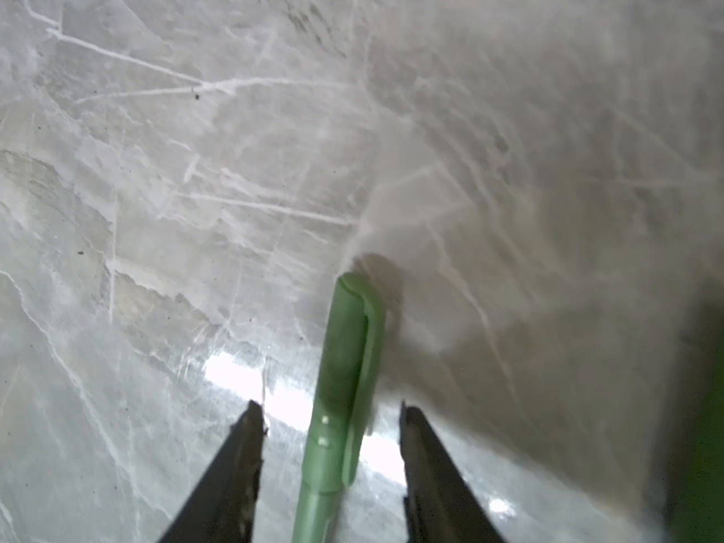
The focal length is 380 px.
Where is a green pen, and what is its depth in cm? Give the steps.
Location: (316, 509)
Endpoints: (311, 410), (369, 420)
Size in the image = √((369 - 311)² + (420 - 410)²) = 59 px
Actual size ≈ 1.7 cm
Distance = focal length · actual size / size in the image = 380 · 1.7 / 59 = 10.9 cm
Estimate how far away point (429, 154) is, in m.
0.106
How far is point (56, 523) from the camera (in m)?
0.171
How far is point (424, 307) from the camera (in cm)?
10.9
